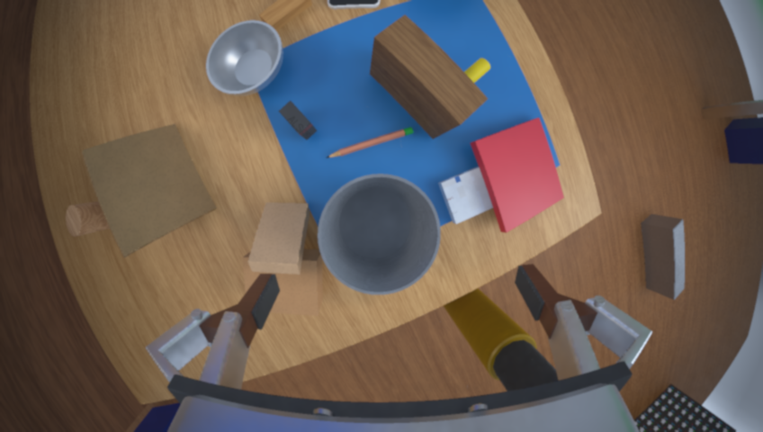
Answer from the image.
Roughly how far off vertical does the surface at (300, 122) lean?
89 deg
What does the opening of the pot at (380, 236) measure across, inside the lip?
11.5 cm
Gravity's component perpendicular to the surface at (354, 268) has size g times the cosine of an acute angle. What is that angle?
81 deg
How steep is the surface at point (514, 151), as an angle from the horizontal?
9 deg
